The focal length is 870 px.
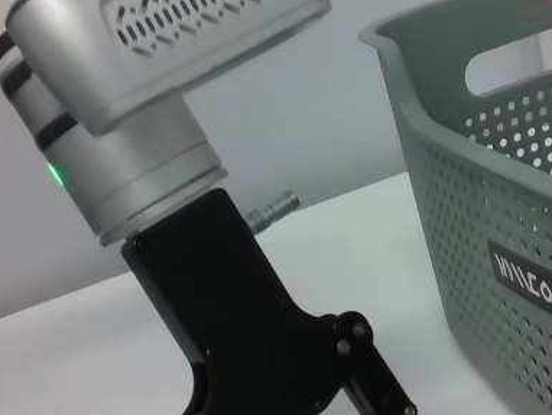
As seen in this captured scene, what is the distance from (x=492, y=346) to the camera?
443mm

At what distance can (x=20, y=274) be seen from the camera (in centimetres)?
81.5

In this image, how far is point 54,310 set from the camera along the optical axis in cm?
76.1

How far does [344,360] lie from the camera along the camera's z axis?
0.37m

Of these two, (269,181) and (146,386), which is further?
(269,181)

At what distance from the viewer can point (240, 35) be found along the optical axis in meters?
0.29

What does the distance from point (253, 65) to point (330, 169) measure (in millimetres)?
129

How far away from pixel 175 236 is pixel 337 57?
20.50 inches

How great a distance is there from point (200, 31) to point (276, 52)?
1.751 feet

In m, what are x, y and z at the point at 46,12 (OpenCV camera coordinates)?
(-0.072, -0.061, 0.281)

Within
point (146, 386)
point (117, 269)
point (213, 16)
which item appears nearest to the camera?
point (213, 16)

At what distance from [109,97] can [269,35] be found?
0.190ft

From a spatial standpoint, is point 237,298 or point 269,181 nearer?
point 237,298

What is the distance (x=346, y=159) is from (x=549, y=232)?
21.18 inches

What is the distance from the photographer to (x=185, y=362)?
607 millimetres

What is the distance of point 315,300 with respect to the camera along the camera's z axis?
0.64m

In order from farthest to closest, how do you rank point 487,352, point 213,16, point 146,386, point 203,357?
1. point 146,386
2. point 487,352
3. point 203,357
4. point 213,16

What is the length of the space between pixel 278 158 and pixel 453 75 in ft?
1.14

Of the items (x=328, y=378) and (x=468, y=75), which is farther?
(x=468, y=75)

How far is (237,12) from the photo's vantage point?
293 mm

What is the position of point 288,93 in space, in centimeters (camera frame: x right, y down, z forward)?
(1.2, -10.9, 83.1)

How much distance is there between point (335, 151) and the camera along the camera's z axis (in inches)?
33.81

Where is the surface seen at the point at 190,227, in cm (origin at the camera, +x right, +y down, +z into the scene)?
(-3.4, 0.8, 34.4)
